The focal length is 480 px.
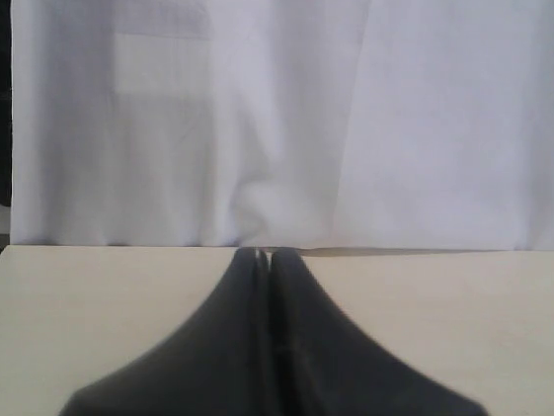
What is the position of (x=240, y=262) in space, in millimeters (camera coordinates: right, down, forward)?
(-8, 12, 107)

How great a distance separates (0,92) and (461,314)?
705mm

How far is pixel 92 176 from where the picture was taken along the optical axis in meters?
0.610

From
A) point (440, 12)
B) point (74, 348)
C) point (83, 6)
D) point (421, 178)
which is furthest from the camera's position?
point (421, 178)

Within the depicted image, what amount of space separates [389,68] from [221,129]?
0.227 metres

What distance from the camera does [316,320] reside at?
83 mm

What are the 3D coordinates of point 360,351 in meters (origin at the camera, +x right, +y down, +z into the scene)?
(0.012, 0.021, 0.073)

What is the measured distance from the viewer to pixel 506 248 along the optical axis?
0.737m

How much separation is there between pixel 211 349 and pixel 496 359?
1.664 ft

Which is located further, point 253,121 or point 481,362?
point 253,121

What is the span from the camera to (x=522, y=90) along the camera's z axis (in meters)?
0.653

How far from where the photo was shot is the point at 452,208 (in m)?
0.697

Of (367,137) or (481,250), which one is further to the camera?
(481,250)

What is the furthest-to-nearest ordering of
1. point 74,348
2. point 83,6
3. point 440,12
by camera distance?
point 440,12, point 83,6, point 74,348

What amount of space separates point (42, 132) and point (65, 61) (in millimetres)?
91

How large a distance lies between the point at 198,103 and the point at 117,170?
5.32 inches

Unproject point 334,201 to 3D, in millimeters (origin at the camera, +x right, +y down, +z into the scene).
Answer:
(78, -10, 661)

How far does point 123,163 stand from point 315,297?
0.560 m

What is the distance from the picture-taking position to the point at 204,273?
1.980ft

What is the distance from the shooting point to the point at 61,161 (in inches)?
23.57

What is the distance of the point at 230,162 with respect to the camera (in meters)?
0.623

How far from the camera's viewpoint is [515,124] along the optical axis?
0.669 meters
